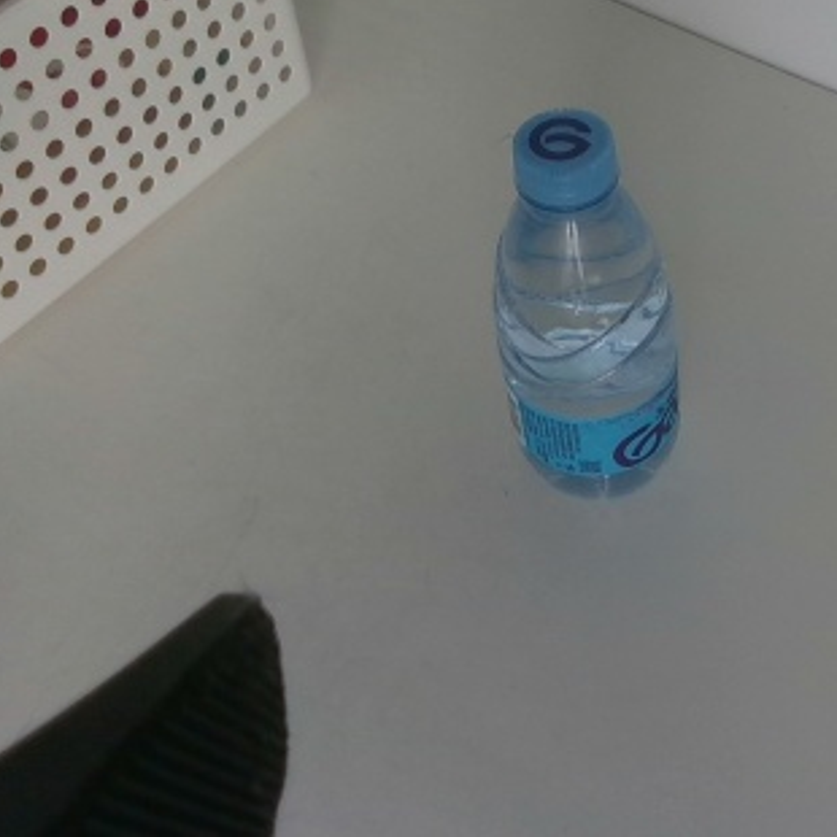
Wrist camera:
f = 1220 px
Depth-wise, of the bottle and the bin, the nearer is the bottle.
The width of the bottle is 2.4 inches.
